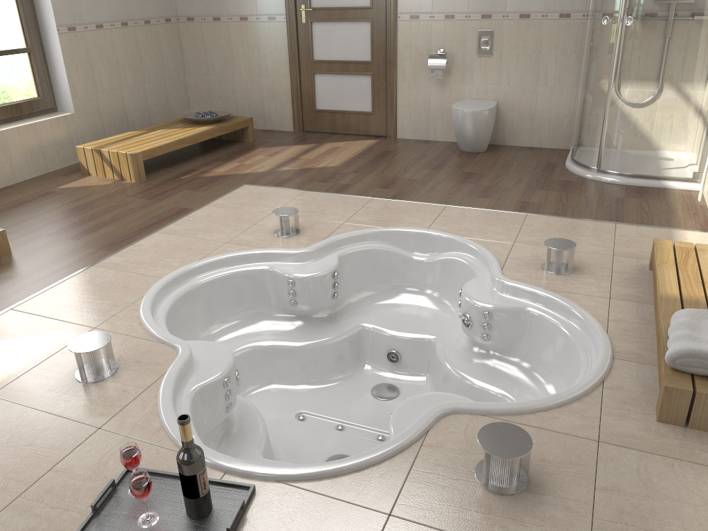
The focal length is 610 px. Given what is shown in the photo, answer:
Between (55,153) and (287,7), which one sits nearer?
(55,153)

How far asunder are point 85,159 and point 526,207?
3316mm

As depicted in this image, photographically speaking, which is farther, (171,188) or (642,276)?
(171,188)

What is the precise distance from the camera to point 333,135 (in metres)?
5.82

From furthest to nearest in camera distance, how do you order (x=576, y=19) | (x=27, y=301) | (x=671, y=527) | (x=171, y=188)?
1. (x=576, y=19)
2. (x=171, y=188)
3. (x=27, y=301)
4. (x=671, y=527)

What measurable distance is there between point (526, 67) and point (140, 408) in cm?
417

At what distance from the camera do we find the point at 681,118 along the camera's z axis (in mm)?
3937

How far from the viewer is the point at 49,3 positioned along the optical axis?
15.5 ft

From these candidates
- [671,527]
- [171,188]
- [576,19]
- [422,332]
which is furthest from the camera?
[576,19]

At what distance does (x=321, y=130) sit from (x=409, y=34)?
1.24m

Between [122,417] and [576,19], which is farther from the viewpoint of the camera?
[576,19]

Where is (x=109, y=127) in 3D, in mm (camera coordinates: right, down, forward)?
(-2159, -1219, 5417)

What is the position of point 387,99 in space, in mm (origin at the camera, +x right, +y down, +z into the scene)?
(303, -1496, 5540)

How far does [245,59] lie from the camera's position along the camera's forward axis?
5939mm

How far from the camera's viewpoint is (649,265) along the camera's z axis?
2974 millimetres

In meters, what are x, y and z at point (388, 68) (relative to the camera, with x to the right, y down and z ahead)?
(0.31, -1.74, 5.42)

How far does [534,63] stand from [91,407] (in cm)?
427

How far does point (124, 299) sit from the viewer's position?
2.83 metres

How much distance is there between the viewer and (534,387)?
9.04ft

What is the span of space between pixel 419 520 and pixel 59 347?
1.63 metres

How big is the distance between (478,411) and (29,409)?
152cm

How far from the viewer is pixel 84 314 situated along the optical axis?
2.70 metres

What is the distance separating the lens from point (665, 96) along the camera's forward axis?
393 centimetres
